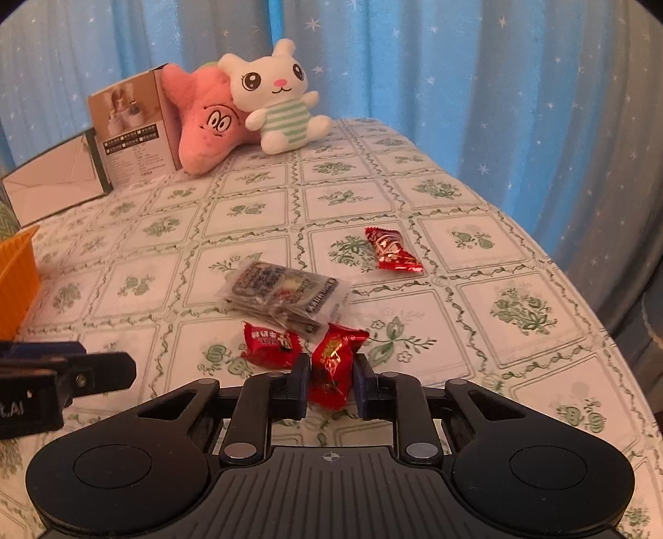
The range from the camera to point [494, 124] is 56.9 cm.
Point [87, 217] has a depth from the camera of 36.5 cm.
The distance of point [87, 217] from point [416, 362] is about 49.5 cm.
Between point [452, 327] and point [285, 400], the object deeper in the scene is point [452, 327].
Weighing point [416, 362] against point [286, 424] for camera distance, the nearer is point [286, 424].
